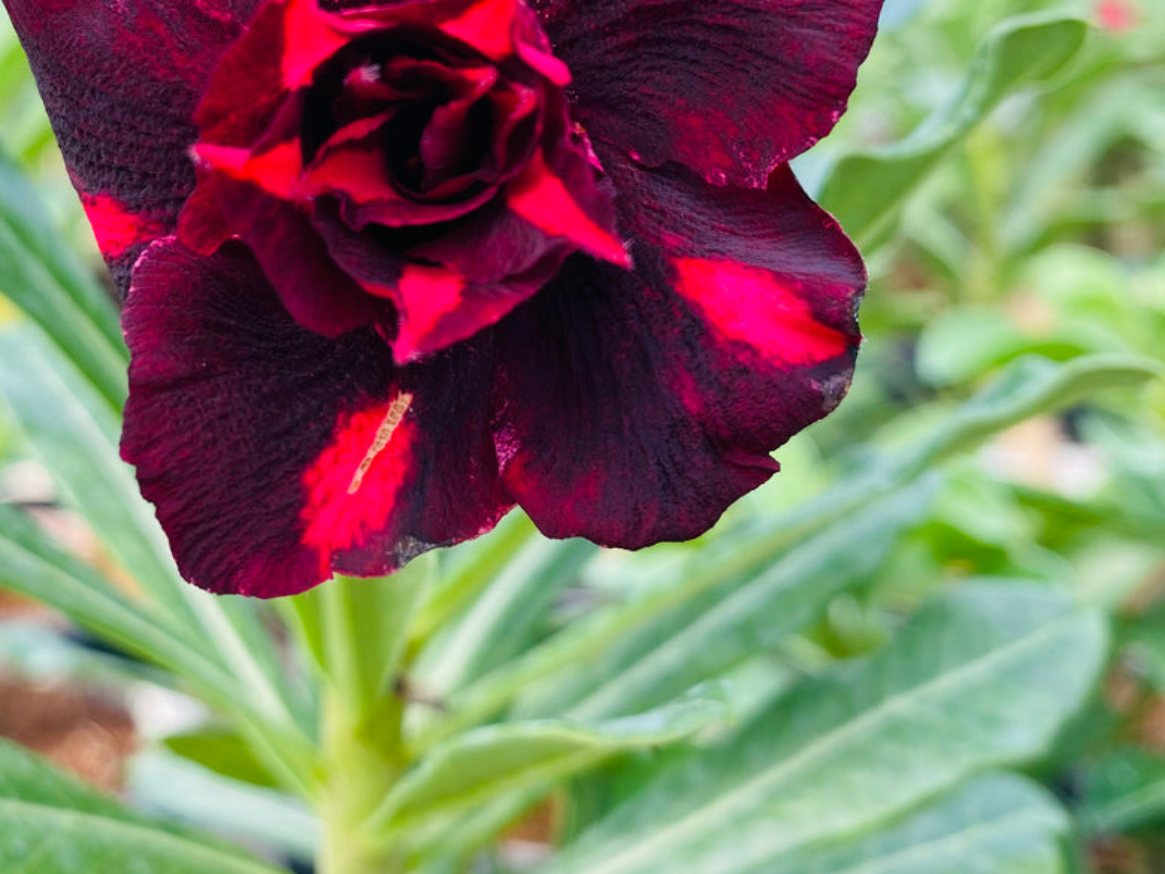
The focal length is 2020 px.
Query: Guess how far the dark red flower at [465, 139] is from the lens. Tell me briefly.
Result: Approximately 14.4 cm.
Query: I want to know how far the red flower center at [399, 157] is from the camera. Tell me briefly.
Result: The camera is 14.7 cm from the red flower center at [399, 157].
